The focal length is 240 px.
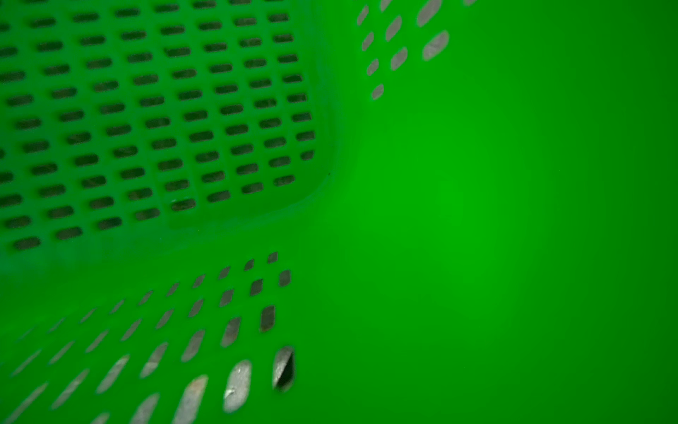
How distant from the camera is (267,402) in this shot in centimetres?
3.7

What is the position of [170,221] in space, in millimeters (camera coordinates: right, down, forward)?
(-58, 6, 82)

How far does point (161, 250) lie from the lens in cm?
8.2

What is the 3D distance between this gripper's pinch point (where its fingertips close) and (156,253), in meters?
0.072

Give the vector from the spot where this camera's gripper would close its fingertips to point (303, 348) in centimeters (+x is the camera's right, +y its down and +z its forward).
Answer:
(-0.6, -2.4, -4.8)

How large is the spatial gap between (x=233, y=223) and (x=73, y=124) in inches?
2.17

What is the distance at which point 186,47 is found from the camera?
8.0 cm

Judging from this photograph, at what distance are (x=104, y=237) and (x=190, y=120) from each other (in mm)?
46

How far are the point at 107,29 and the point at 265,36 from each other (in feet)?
0.155

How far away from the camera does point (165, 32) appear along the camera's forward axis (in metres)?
0.079

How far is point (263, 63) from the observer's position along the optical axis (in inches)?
3.40

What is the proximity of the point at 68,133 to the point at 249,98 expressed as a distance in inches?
2.21

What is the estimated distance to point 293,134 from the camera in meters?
0.088

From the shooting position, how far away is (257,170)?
0.091 metres

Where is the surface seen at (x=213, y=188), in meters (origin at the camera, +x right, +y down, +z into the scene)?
(-0.044, -0.005, 0.084)

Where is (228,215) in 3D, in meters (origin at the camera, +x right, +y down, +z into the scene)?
(-0.040, 0.004, 0.086)

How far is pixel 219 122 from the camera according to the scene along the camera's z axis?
8.1 cm

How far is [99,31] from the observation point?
73 millimetres

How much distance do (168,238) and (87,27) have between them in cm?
6.5
